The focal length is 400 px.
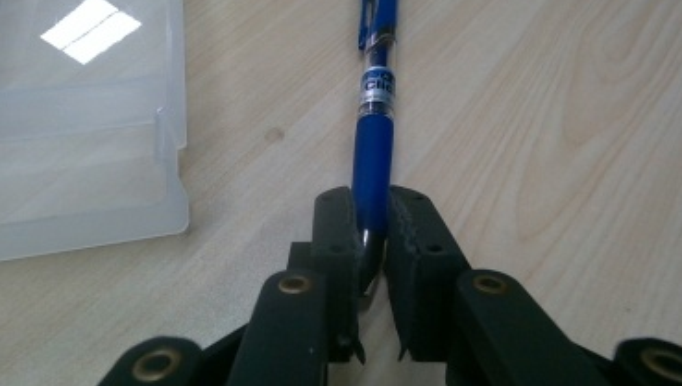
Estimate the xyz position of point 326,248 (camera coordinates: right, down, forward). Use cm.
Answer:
(-0.3, 1.1, 7.6)

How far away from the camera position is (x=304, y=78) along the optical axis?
0.145 m

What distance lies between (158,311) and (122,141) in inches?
2.25

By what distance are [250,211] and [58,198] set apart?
5.6 centimetres

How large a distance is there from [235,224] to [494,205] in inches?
3.12

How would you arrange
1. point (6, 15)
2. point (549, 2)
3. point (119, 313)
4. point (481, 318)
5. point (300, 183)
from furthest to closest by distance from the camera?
point (549, 2)
point (6, 15)
point (300, 183)
point (119, 313)
point (481, 318)

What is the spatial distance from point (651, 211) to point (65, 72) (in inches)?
7.94

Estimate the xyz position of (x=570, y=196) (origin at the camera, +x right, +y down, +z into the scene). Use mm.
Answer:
(73, 1, 130)

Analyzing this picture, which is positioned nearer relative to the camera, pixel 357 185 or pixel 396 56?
pixel 357 185

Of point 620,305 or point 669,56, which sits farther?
point 669,56

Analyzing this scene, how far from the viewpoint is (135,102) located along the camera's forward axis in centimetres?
13.2

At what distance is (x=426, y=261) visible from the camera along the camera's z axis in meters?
0.074

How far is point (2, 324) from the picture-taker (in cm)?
9.8

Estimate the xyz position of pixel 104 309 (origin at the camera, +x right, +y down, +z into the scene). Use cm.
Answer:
(-6.1, 3.0, 10.1)

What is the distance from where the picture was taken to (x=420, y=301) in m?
0.075

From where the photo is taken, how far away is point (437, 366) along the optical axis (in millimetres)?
102

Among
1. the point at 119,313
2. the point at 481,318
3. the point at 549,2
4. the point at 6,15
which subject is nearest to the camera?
the point at 481,318

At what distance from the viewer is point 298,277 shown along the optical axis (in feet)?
0.234

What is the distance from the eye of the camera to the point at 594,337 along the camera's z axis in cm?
10.9

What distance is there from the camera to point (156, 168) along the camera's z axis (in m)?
0.122

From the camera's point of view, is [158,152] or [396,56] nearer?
[158,152]

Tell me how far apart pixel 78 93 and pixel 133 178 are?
3.2 centimetres

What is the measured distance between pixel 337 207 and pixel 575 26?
149mm
